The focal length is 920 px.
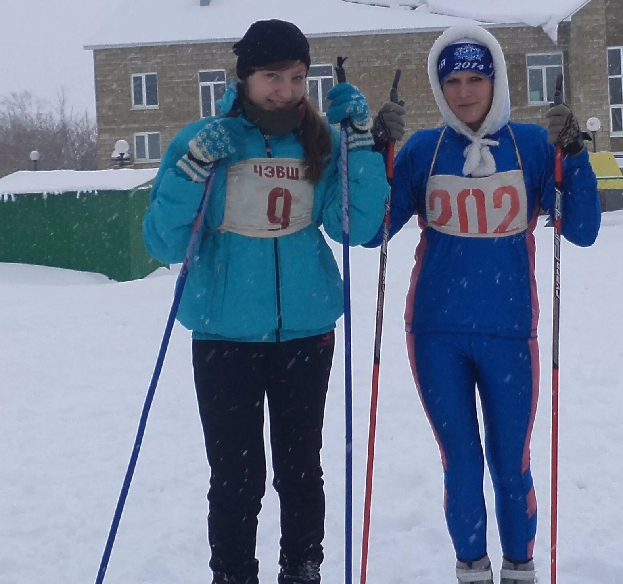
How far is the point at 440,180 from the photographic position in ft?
9.27

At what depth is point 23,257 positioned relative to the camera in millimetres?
15873

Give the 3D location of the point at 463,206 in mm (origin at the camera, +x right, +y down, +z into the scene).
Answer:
(462, -261, 2773)

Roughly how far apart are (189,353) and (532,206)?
5.33m

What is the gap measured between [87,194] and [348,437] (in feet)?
43.2

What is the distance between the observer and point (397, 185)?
290 centimetres

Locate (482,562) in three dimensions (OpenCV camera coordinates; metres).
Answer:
(0.53, 0.83, 2.82)

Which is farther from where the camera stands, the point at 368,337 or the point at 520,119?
the point at 520,119

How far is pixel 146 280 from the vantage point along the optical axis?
14.6 meters

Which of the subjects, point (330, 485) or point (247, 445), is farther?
point (330, 485)

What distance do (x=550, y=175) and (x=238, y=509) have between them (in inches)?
54.6

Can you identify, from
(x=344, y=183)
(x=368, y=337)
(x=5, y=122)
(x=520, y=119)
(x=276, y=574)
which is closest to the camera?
(x=344, y=183)

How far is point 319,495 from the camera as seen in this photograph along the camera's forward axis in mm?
2841

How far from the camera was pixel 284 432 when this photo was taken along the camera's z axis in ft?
9.11

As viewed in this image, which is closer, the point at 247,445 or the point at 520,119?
the point at 247,445

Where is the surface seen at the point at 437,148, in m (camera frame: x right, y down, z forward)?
(0.40, -0.45, 2.87)

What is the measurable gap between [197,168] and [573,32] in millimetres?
28170

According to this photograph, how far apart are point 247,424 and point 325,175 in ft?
2.56

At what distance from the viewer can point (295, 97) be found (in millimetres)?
2772

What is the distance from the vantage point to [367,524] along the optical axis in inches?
112

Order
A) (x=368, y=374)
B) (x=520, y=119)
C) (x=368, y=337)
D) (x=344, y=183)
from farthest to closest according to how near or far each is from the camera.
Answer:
(x=520, y=119) → (x=368, y=337) → (x=368, y=374) → (x=344, y=183)

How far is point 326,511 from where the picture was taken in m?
3.85

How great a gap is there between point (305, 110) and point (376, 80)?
88.3 feet
